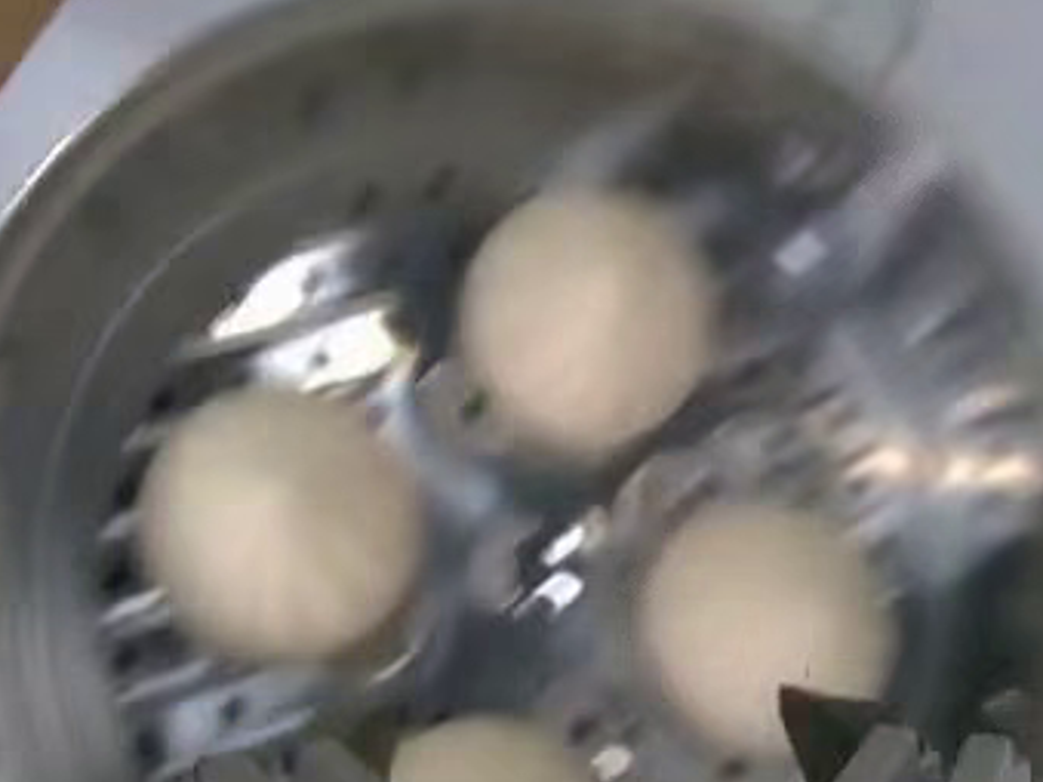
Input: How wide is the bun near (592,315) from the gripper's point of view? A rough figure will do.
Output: About 72 mm
